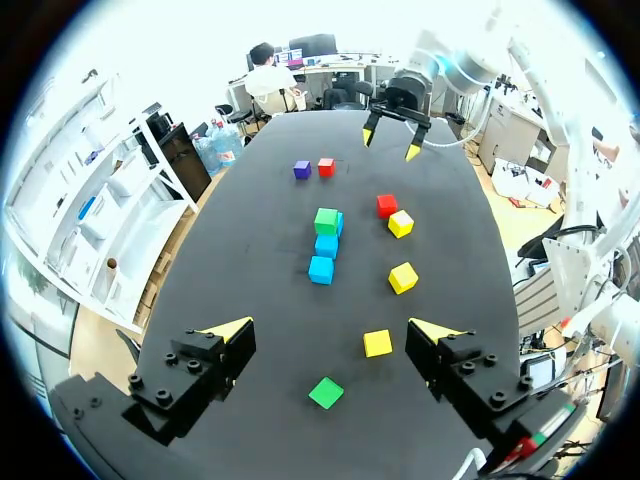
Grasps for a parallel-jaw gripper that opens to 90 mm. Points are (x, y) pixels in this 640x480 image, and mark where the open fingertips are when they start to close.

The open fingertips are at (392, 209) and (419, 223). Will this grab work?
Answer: No

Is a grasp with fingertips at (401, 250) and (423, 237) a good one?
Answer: No

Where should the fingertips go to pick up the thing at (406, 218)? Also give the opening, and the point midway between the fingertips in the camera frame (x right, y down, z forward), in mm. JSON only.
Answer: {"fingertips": [[384, 234], [414, 221]], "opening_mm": 68, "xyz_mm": [124, -30, 355]}

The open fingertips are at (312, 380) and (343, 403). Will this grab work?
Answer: Yes

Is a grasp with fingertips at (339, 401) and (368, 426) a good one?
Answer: No

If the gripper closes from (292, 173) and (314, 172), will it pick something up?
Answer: Yes

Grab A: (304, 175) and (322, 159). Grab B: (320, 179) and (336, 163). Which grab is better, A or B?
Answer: B

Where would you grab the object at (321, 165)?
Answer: [[316, 169], [338, 171]]

